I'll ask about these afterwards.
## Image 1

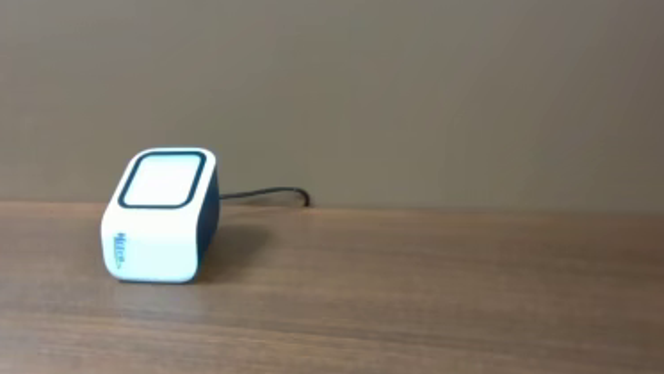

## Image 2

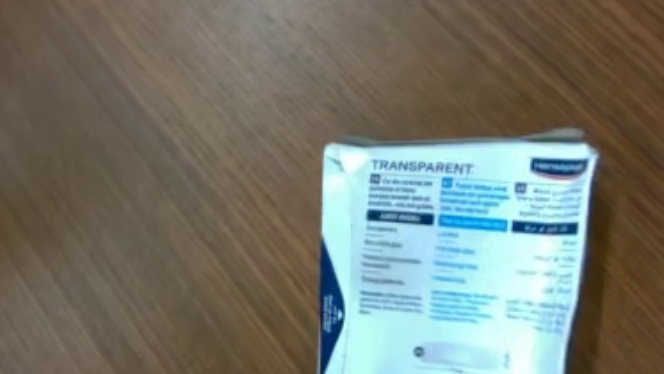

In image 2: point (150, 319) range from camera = 220 mm
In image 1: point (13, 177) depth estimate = 684 mm
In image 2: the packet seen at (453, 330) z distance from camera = 172 mm
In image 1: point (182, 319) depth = 451 mm
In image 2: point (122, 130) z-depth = 233 mm
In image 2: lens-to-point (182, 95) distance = 230 mm
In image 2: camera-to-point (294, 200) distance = 215 mm
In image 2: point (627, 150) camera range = 196 mm
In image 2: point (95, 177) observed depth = 233 mm
